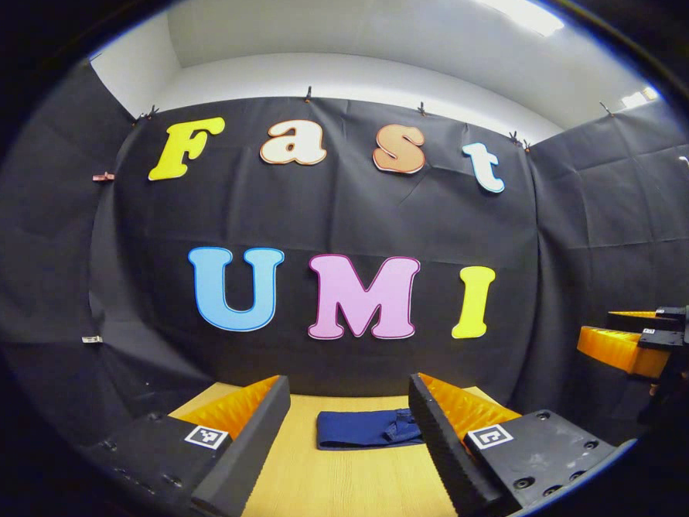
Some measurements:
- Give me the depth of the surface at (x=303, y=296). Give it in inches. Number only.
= 31.4
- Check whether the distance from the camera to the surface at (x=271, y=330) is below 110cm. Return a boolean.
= True
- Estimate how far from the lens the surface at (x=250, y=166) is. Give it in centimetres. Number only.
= 86.0
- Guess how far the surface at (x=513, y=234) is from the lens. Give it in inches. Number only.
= 36.6
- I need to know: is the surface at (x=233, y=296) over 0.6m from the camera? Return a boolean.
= True
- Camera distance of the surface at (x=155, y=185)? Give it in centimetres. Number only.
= 82.3
